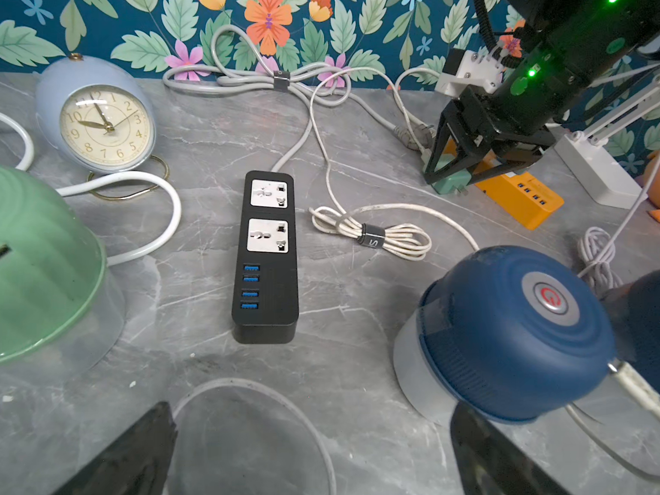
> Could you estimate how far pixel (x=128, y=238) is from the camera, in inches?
The camera is 9.8 in from pixel (x=128, y=238).
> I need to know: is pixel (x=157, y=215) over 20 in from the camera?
no
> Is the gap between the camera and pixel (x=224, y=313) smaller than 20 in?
yes
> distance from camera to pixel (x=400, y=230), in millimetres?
314 mm or so.
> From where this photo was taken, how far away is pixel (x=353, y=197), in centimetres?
I'd say 34.6 cm.
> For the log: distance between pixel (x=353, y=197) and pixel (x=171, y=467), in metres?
Looks like 0.282 m.
